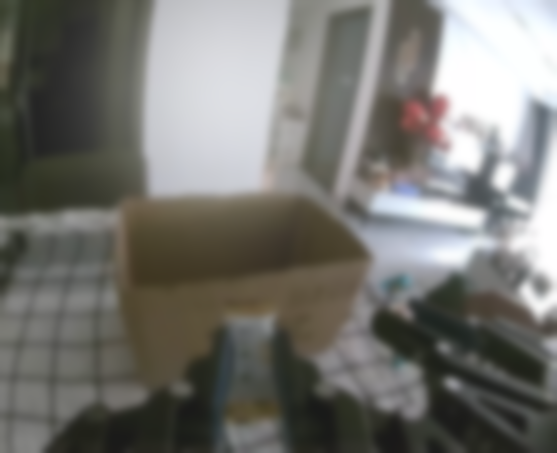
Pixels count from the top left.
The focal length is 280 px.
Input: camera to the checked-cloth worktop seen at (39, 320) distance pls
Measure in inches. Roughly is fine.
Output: 10 inches
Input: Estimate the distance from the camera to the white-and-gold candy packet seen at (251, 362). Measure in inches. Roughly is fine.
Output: 4 inches
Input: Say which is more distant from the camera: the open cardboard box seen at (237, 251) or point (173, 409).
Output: The open cardboard box seen at (237, 251)
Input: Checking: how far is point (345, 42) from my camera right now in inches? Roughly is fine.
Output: 103 inches
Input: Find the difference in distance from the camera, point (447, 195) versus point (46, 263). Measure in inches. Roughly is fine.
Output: 93 inches
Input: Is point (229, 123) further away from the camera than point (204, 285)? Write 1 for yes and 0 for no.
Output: 1
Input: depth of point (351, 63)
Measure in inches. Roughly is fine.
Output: 101 inches
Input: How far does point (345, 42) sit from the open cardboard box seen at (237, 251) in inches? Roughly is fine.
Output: 125 inches
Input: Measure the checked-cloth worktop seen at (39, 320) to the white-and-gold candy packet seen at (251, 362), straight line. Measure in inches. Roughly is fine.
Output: 14 inches
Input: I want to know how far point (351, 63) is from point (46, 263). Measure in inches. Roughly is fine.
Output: 121 inches
